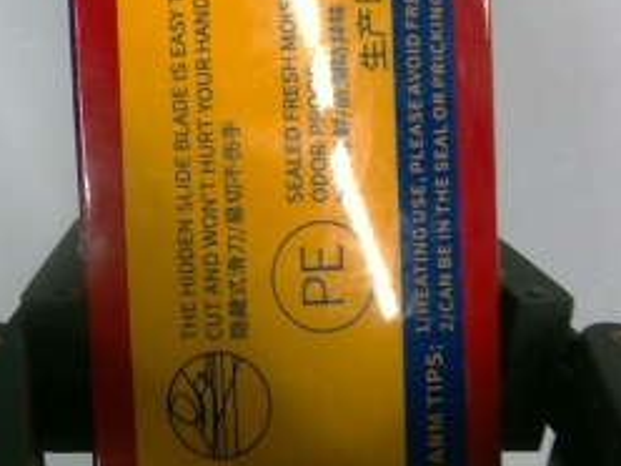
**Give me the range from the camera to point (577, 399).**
0.073 meters.

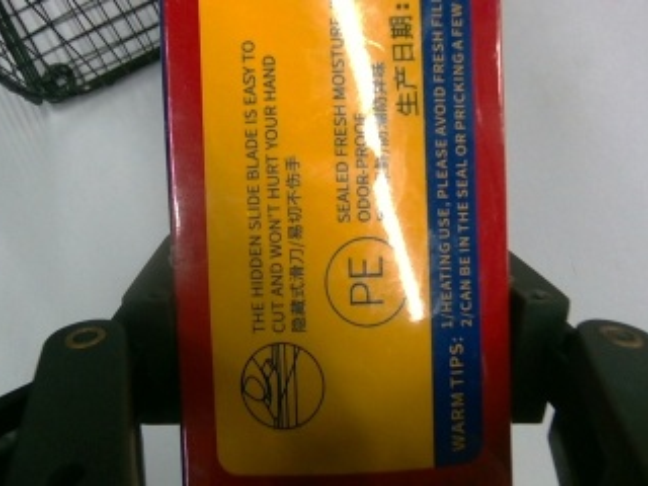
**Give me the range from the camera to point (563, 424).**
0.072 meters.

